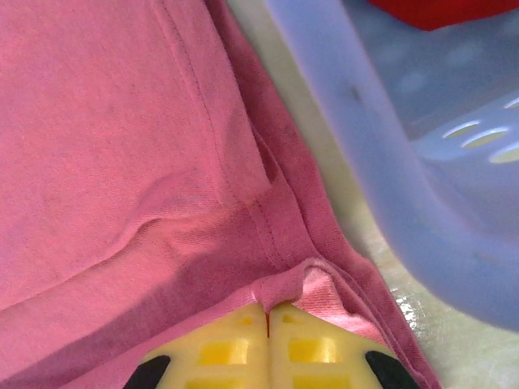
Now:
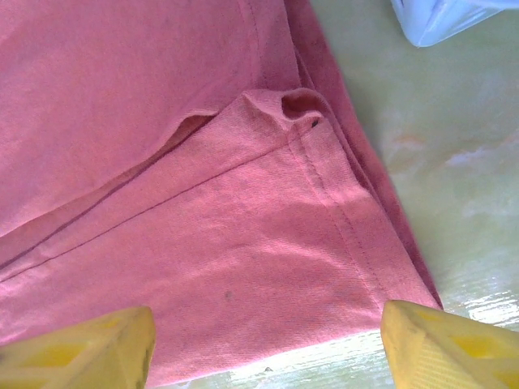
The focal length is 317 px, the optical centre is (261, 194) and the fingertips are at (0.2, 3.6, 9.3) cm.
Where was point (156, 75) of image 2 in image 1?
[107, 166]
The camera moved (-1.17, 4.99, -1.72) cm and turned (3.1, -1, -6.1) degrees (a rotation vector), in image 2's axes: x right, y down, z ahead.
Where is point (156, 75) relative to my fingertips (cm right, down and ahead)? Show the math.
Same point in image 1: (107, 166)
Lens distortion: small
Corrected for the turn = (107, 166) rotated by (-3.1, 1, 6.1) degrees = (117, 168)
Shift in y = 168 - 75 = 93 px
Pixels from centre = 168 - 194 = -26 px
Depth = (focal length · move down - pixels from centre · move ahead) / shift = (317 · 4.99 - (-26) · (-1.72)) / 93 = (1581.83 - 44.72) / 93 = 1537.11 / 93 = 16.5 cm
Right of the camera = (x - centre x) · depth / focal length = (156 - 261) · 16.5 / 317 = -5.5 cm
Down from the camera = (y - centre y) · depth / focal length = (75 - 194) · 16.5 / 317 = -6.2 cm
Offset = (right, down, depth) - fingertips = (-5.5, -6.2, 16.5) - (0.2, 3.6, 9.3) = (-5.7, -9.8, 7.2) cm
Between the fingers? no
